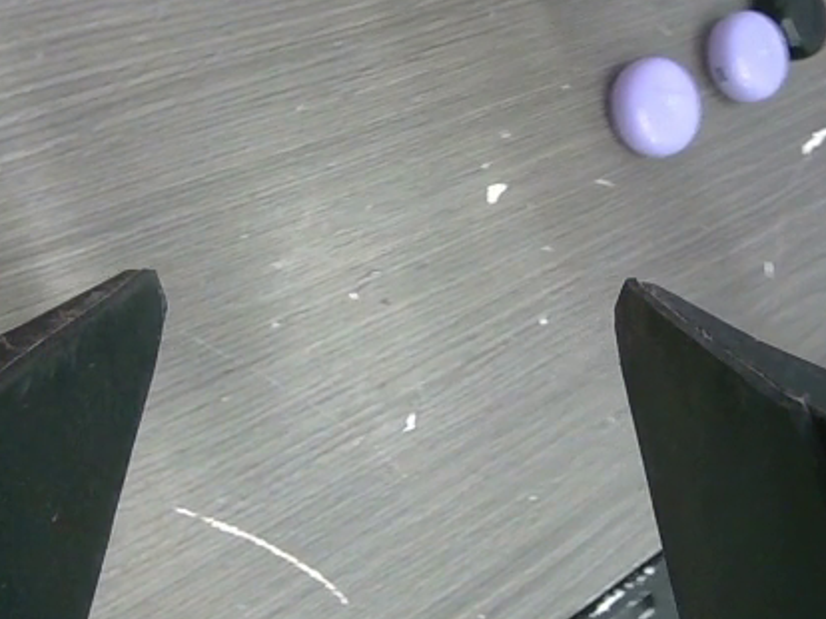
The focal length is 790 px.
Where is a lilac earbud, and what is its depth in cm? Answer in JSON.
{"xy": [657, 108], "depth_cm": 37.5}
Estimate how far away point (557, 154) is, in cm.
37.1
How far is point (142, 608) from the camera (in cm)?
26.8
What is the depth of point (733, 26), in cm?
41.3
